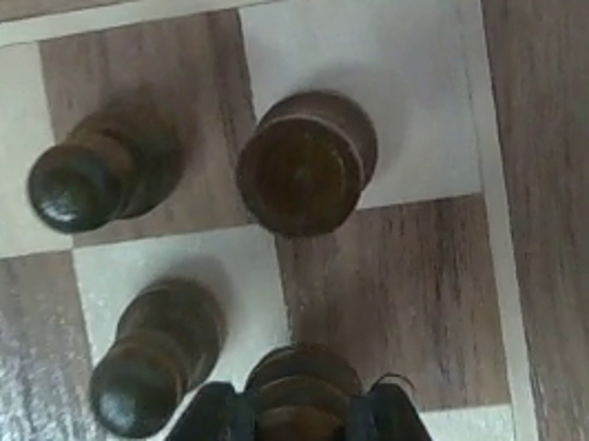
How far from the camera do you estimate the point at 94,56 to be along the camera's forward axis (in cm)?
12.2

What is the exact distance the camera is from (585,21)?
11.5 cm

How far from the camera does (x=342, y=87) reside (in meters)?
0.12

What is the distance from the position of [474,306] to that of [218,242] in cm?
3.7

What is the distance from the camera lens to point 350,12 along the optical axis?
118mm

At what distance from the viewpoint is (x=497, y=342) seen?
12.5 centimetres

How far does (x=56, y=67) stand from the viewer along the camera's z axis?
0.12 meters

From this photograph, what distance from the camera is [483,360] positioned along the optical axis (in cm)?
12.5

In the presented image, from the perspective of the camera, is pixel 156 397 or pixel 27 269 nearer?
pixel 156 397

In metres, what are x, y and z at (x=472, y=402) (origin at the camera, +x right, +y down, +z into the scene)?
(0.025, 0.026, 0.127)

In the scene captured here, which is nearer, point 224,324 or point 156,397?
point 156,397

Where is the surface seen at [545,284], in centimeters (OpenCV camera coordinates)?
(3.5, 0.9, 12.2)

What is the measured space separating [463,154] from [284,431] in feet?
0.16

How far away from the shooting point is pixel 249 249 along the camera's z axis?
126 mm

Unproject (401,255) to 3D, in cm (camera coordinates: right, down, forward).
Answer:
(1.5, 0.5, 12.4)

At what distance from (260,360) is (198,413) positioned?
0.03 meters

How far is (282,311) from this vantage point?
0.13 metres

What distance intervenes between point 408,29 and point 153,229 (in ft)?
0.15

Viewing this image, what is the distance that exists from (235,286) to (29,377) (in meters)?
0.04
